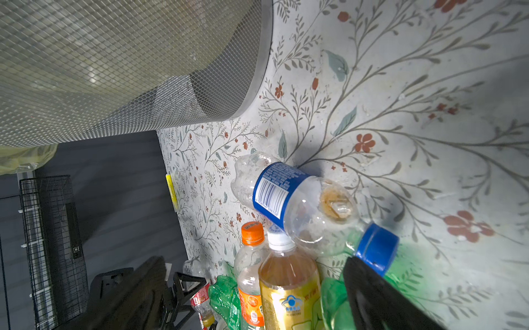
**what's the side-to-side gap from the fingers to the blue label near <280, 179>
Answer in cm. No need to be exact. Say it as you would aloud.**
Right two centimetres.

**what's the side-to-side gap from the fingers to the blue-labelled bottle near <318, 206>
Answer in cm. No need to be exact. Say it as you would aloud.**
Right five centimetres.

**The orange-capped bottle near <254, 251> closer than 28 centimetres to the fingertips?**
Yes.

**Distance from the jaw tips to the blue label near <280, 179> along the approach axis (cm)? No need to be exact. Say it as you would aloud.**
Eight centimetres.

